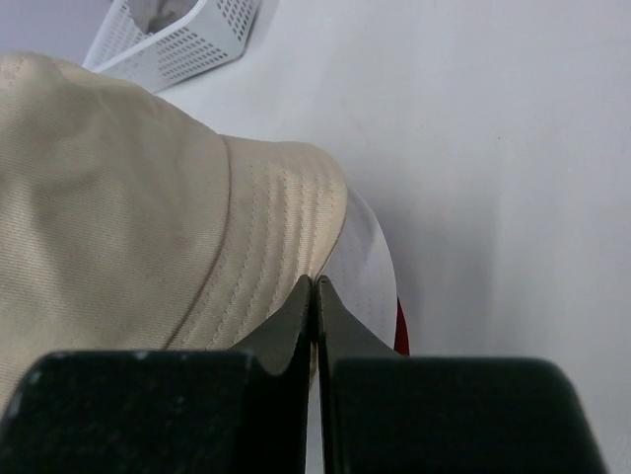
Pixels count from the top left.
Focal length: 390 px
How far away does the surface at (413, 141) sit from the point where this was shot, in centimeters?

34.6 cm

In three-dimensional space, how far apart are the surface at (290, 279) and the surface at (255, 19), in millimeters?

577 mm

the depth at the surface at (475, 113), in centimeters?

32.2 cm

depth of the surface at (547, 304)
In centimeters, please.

24.1 cm

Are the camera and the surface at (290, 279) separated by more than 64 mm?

yes

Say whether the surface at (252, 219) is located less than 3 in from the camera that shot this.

no

